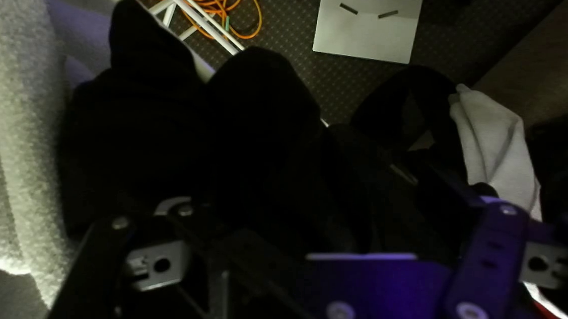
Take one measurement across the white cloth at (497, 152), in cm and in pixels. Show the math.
True size ≈ 9.5 cm
Edge pixels: (465, 161), (526, 145)
Size in the image = √((526 − 465)² + (161 − 145)²) = 63 px
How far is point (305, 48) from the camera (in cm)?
115.4
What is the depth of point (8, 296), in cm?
20.2
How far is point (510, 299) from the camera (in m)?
0.072
